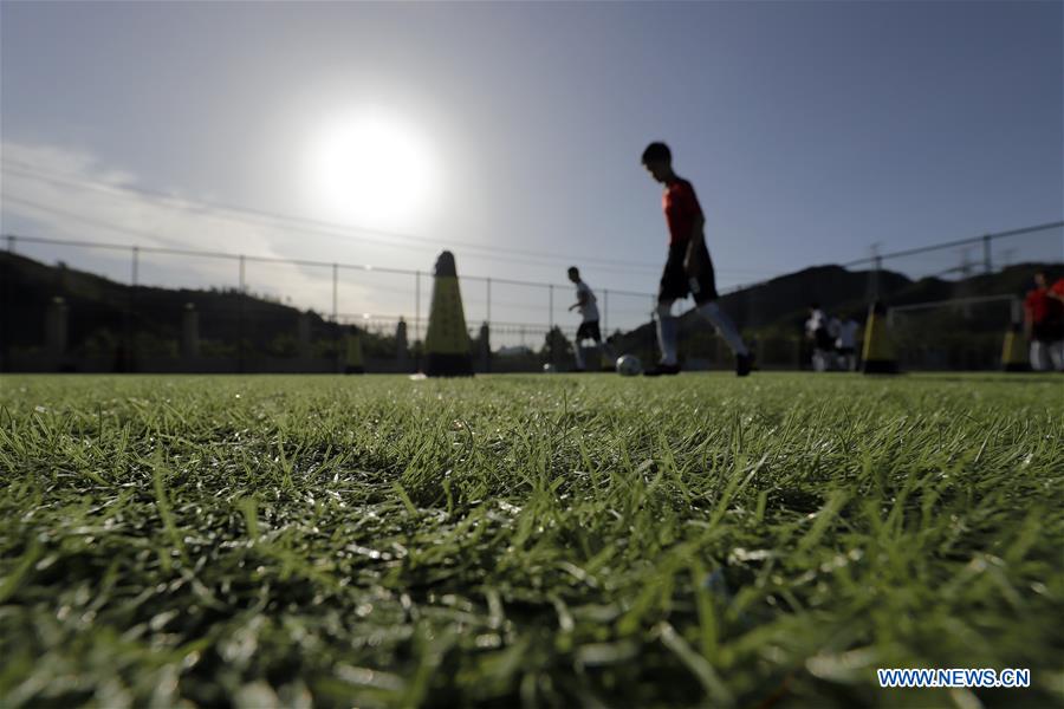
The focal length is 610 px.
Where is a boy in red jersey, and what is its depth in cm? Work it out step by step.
Location: (686, 266)
Opposite edges: (662, 143), (735, 372)
Size in pixels = sqrt((735 - 662)**2 + (372 - 143)**2) = 240 px
Actual size ~ 181.4 cm
Distance from the camera = focal length * actual size / size in pixels = 610 * 181.4 / 240 = 461.1 cm
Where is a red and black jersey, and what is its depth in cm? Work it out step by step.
Location: (680, 210)
Opposite edges: (680, 180), (681, 242)
Size in pixels = sqrt((681 - 680)**2 + (242 - 180)**2) = 62 px
Actual size ~ 46.9 cm
Distance from the camera = focal length * actual size / size in pixels = 610 * 46.9 / 62 = 461.4 cm
